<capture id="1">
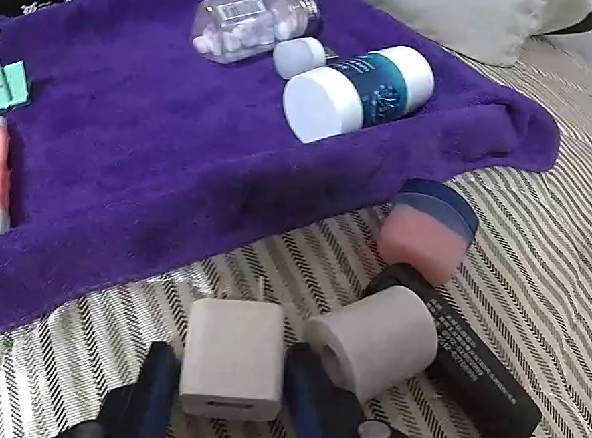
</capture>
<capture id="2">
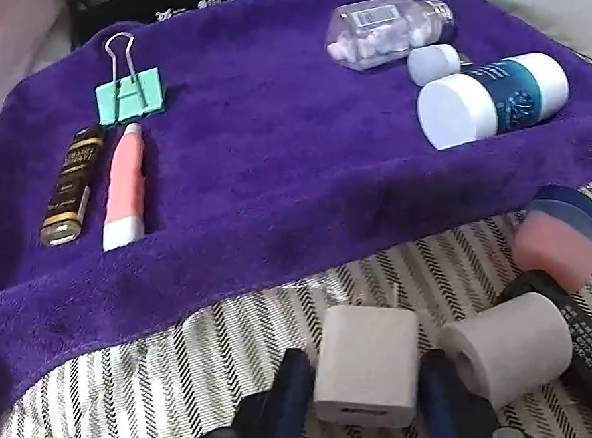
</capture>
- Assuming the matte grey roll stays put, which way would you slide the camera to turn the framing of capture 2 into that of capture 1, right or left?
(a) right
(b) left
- a
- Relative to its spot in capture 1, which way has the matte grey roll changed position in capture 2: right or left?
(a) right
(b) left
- a
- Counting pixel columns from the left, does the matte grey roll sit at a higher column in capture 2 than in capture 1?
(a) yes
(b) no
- a
